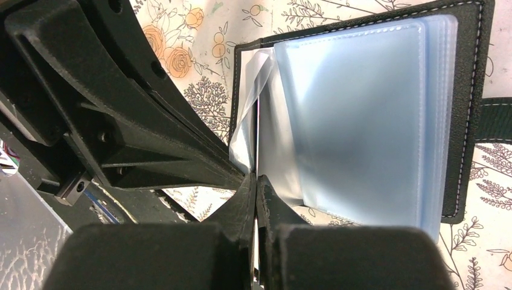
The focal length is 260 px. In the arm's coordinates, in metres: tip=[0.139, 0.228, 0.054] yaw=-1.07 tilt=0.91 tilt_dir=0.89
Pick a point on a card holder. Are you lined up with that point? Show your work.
Card holder: at (471, 22)
Spot straight below the gripper: (288, 169)
Gap right in the image: about 0.104 m
Gap up in the image: about 0.082 m
Image right, in the arm's axes = (cos(yaw), sin(yaw)) = (cos(-1.07), sin(-1.07)) = (0.480, -0.877)
Image up, in the arm's axes = (-sin(yaw), cos(yaw)) = (0.877, 0.480)
Move = gap right * image right + gap up * image up = 0.104 * (0.480, -0.877) + 0.082 * (0.877, 0.480) = (0.122, -0.052) m
New position = tip + move = (0.139, 0.228) + (0.122, -0.052) = (0.261, 0.176) m
Distance to move = sqrt(0.122^2 + (-0.052)^2) = 0.133 m
Lined up (within 0.02 m)? 0.133 >= 0.02, so no
